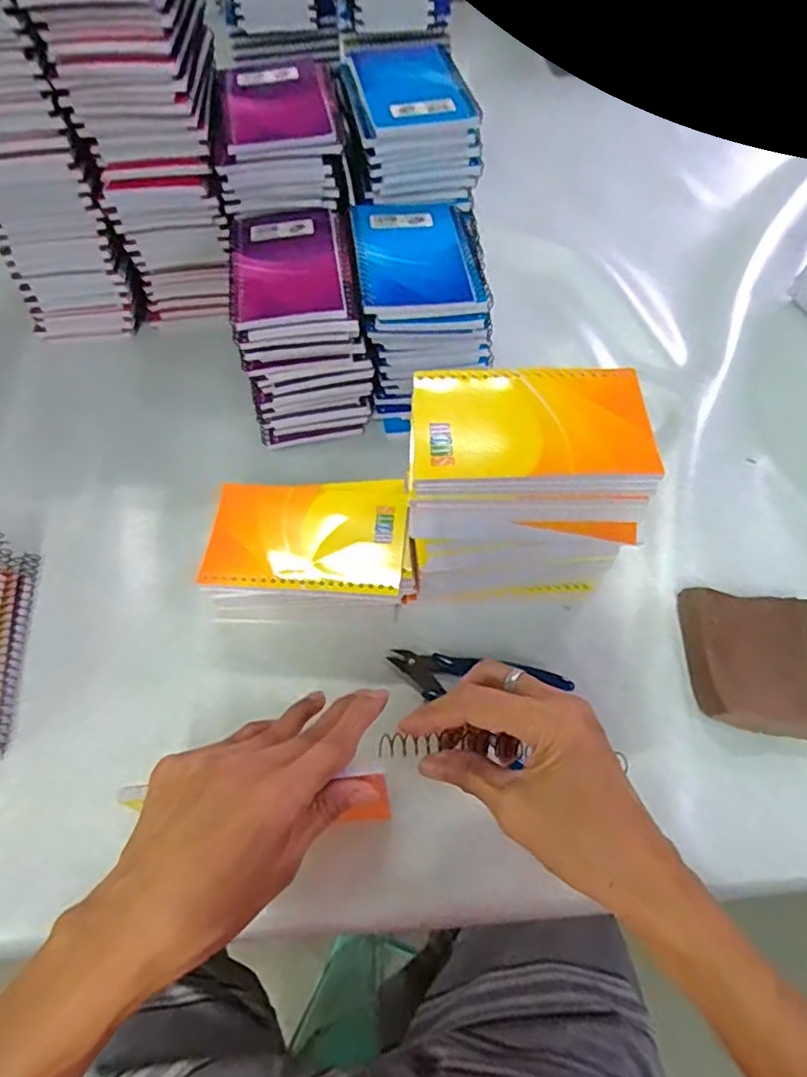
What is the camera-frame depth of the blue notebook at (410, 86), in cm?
49.8
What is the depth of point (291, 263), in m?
0.471
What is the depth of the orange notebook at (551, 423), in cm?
34.4
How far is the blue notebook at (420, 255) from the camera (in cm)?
48.3
